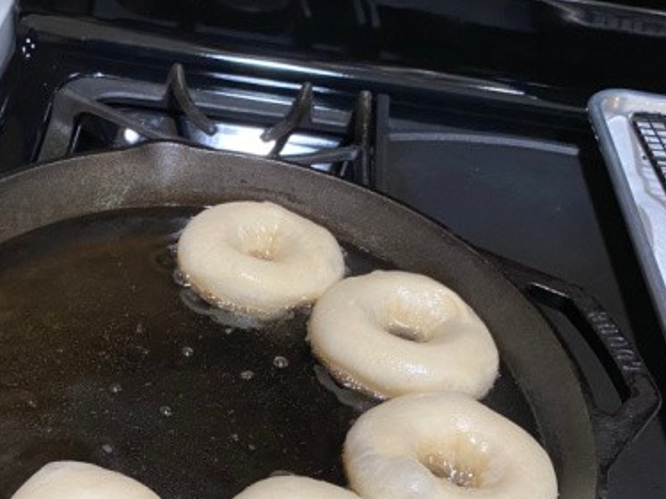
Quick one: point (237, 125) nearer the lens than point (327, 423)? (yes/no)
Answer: no
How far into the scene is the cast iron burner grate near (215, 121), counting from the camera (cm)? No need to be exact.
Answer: around 100cm
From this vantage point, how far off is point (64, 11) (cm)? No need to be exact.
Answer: around 103cm
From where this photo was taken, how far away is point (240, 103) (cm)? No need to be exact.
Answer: around 102cm
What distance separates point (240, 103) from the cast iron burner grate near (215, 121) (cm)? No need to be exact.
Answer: around 3cm
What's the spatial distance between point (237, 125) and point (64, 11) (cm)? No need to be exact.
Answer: around 15cm
